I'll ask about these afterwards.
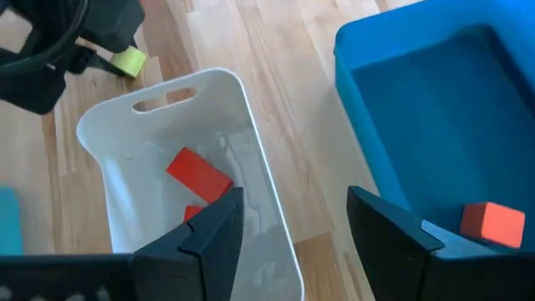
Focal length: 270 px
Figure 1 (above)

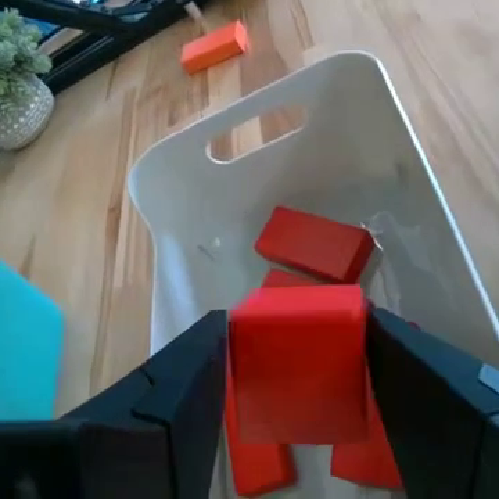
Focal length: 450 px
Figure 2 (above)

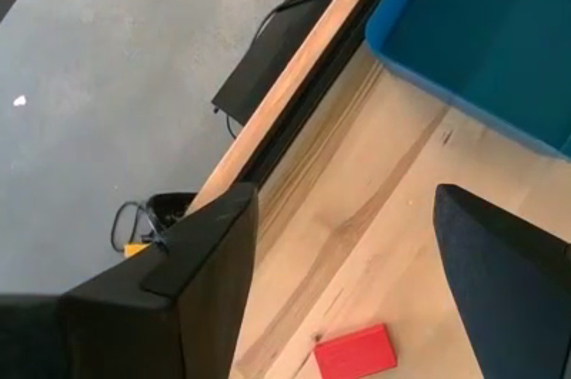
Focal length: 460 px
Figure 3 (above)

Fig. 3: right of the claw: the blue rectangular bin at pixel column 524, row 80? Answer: yes
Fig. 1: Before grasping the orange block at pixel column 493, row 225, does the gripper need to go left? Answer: no
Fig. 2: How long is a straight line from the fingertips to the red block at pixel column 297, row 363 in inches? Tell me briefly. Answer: roughly 0.5 inches
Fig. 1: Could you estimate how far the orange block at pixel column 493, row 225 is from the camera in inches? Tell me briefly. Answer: That's 8.6 inches.
